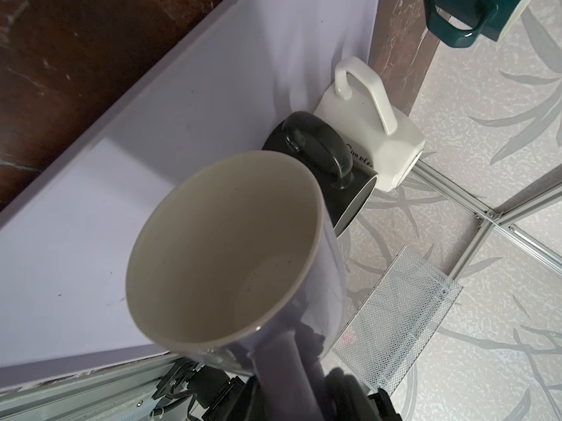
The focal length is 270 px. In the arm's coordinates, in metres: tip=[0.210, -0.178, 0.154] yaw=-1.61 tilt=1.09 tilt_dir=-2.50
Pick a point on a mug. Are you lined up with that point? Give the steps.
Mug: at (491, 15)
Where the gripper would land if lowered vertically: (74, 167)
Error right in the picture ~ 0.293 m
Error up in the picture ~ -0.041 m (measured parallel to the ground, though from here the point appears above the landing spot)
Picture right, in the arm's axes = (cos(yaw), sin(yaw)) = (cos(-1.61), sin(-1.61)) = (-0.039, -0.999)
Picture up, in the arm's axes = (-sin(yaw), cos(yaw)) = (0.999, -0.039)
Move = error right * picture right + error up * picture up = 0.293 * (-0.039, -0.999) + (-0.041) * (0.999, -0.039) = (-0.052, -0.291) m
Target = tip + move = (0.210, -0.178) + (-0.052, -0.291) = (0.158, -0.469) m
Distance to move = sqrt((-0.052)**2 + (-0.291)**2) = 0.296 m
Lined up (within 0.02 m)? 0.296 >= 0.02, so no
